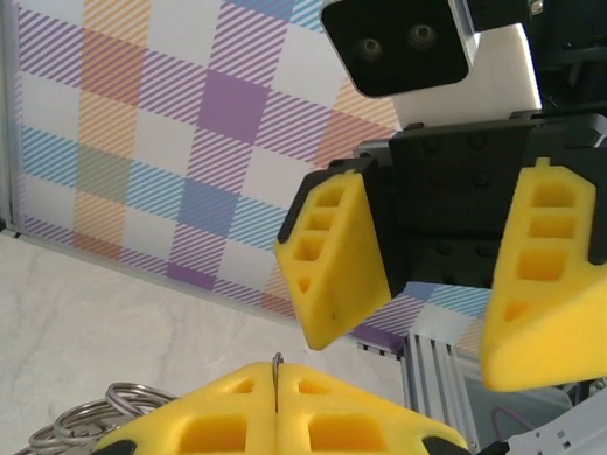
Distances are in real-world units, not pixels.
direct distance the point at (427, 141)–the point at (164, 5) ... 51 cm
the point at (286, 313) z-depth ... 83 cm
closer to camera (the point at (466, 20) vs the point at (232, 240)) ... the point at (466, 20)
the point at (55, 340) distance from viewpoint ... 59 cm
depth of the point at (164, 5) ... 56 cm
